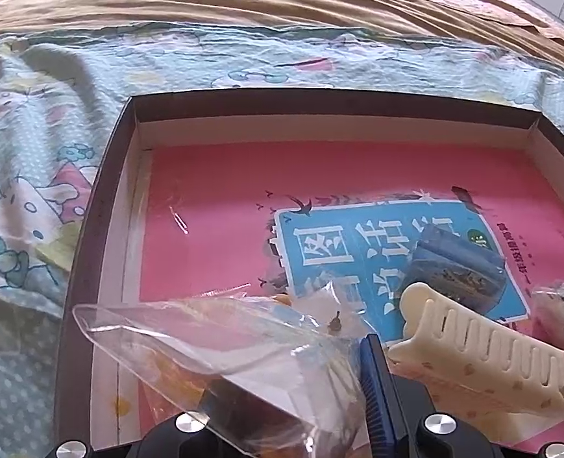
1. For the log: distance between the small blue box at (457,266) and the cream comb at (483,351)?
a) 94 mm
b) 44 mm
b
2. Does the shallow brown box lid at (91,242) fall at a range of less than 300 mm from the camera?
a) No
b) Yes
b
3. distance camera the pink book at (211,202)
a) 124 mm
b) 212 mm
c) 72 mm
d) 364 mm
b
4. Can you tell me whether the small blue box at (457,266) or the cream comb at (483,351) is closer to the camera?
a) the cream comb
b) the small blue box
a
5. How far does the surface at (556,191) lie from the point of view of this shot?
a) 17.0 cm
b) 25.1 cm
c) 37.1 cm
b
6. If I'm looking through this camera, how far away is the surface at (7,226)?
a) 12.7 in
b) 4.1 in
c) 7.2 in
c
